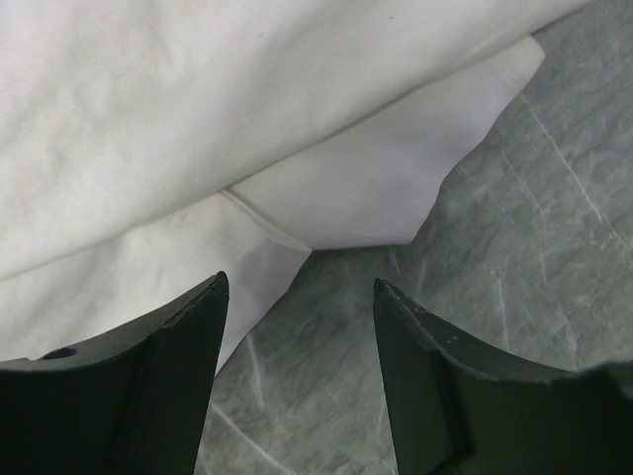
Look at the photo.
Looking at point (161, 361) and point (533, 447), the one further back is point (161, 361).
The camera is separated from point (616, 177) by 189 mm.
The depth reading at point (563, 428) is 41 mm.
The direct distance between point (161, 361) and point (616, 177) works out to 218 mm.
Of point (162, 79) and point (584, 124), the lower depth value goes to point (162, 79).
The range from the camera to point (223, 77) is 133 mm.
